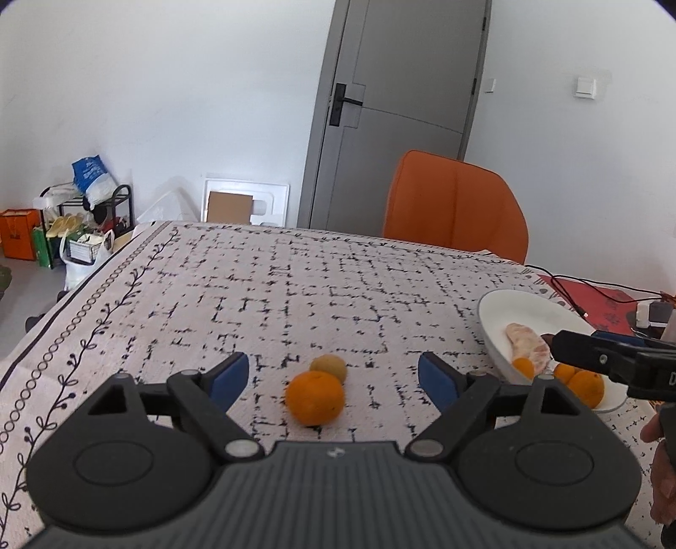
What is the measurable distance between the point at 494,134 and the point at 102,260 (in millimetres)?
2028

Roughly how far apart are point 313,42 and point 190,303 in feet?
5.132

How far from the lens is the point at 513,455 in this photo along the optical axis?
51 mm

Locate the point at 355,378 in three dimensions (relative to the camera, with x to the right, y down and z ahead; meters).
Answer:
(0.015, 0.076, 0.239)

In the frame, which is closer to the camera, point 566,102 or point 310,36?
point 566,102

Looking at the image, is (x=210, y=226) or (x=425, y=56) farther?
(x=425, y=56)

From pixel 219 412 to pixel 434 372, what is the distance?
0.083 metres

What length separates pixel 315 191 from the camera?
5.345 feet

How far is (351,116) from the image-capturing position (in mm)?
1455

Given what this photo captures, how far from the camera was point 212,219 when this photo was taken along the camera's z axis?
1.555 meters

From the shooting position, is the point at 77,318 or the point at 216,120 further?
the point at 216,120

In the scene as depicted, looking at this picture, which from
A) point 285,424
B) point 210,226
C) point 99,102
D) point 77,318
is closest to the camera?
point 285,424

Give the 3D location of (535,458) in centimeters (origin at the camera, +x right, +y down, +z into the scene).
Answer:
(4.2, 3.7, 4.9)

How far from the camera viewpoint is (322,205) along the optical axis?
166.9 cm

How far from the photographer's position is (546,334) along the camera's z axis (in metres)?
0.297

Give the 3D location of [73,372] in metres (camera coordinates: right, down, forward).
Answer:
(-0.201, 0.069, 0.170)

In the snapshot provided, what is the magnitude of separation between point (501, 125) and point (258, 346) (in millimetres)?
1577

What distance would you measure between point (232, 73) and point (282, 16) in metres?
0.406

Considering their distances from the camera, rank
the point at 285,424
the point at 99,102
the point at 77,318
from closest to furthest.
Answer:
the point at 285,424 < the point at 77,318 < the point at 99,102

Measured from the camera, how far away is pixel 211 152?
1469 millimetres

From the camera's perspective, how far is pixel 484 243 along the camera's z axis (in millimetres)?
828

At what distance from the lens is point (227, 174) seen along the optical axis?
1.538 metres

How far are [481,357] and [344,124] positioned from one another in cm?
148.5
